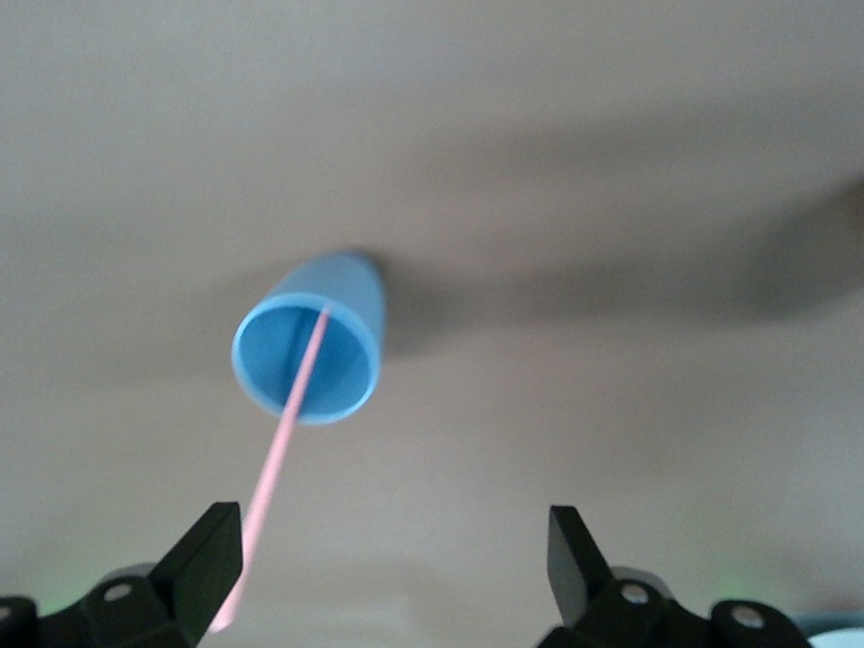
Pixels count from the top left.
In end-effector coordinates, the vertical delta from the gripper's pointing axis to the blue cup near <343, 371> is 1.2 centimeters up.
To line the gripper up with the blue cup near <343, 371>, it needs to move 4.5 centimeters left.
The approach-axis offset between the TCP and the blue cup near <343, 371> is 16.7 centimeters.
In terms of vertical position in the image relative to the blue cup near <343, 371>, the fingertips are further down.
